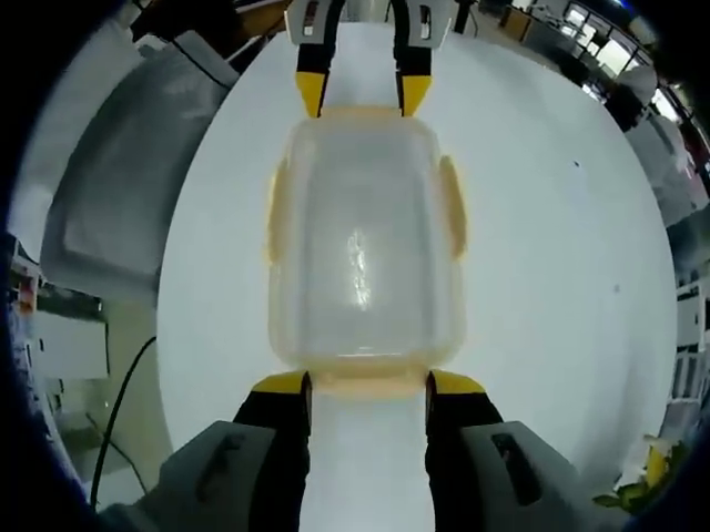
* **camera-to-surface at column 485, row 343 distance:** 182 mm
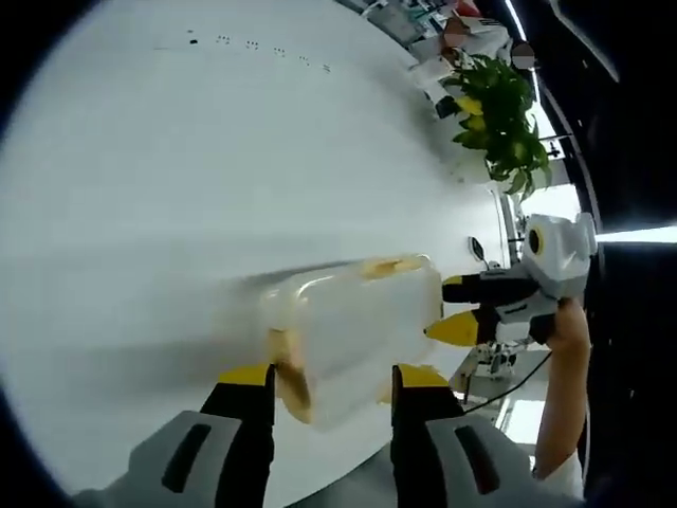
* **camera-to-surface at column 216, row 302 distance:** 150 mm
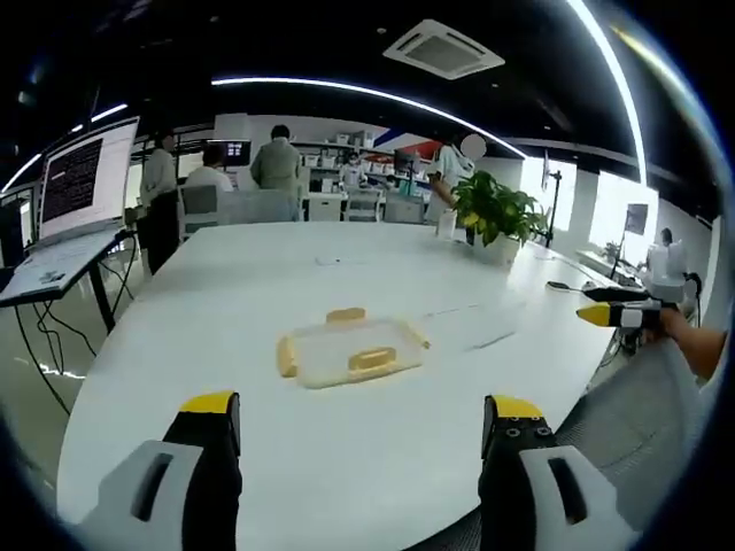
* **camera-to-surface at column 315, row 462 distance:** 167 mm
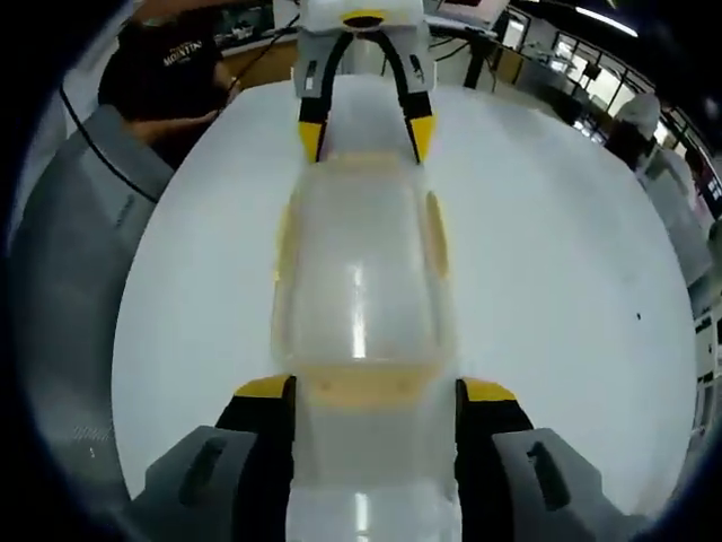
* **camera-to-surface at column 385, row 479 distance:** 102 mm
